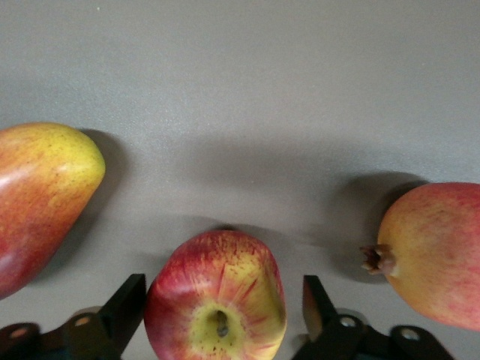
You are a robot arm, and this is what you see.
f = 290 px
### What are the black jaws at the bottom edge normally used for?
Gripping and holding objects

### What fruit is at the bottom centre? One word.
Apple

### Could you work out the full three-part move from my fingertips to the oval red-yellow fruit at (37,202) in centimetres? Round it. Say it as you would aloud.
left: nine centimetres, up: six centimetres, back: two centimetres

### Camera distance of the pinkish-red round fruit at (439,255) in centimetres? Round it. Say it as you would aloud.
thirteen centimetres

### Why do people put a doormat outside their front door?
So people can wipe their shoes and keep dirt out of the house.

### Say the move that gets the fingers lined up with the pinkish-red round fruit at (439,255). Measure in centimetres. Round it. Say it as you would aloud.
right: ten centimetres, up: three centimetres

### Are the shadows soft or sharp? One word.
Soft

